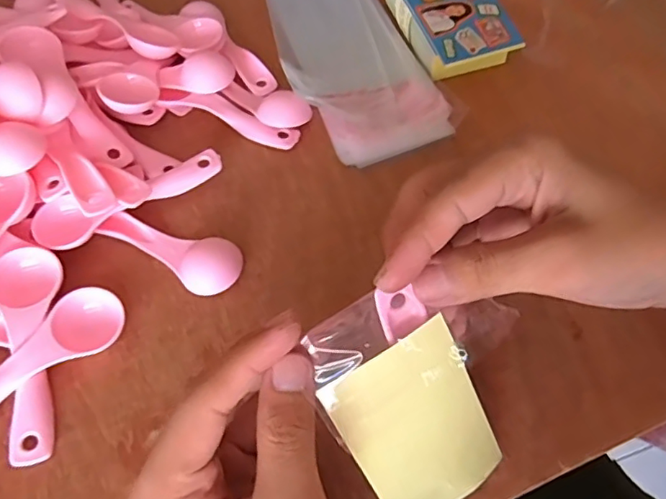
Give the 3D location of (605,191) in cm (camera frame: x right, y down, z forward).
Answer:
(10.4, -2.2, 20.8)

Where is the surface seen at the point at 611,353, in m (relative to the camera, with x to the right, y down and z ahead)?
(0.155, 0.058, 0.306)

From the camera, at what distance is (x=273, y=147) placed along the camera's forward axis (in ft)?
1.26

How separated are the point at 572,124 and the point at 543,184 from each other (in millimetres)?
206

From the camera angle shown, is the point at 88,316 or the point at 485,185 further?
the point at 88,316

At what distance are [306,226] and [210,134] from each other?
0.11m

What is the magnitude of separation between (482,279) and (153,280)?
0.21 meters

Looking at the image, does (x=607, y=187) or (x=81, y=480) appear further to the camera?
(x=81, y=480)

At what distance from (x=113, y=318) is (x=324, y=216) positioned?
0.14 meters

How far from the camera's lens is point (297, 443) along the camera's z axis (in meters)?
0.20

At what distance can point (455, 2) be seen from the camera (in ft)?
1.30

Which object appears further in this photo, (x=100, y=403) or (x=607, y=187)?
(x=100, y=403)

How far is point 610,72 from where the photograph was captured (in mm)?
412

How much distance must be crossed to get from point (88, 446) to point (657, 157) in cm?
38.9

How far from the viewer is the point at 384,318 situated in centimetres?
23.1

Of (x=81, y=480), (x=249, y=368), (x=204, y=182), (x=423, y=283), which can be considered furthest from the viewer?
(x=204, y=182)

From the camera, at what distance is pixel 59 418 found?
1.005ft

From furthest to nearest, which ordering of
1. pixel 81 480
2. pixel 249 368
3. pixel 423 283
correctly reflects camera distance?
1. pixel 81 480
2. pixel 423 283
3. pixel 249 368

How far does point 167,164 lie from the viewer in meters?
0.38

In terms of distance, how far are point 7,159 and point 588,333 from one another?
0.35m

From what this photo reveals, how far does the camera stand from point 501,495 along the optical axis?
0.899 feet

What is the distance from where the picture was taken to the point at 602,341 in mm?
309

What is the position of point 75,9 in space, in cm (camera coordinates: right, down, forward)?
(-18.9, -17.7, 41.5)
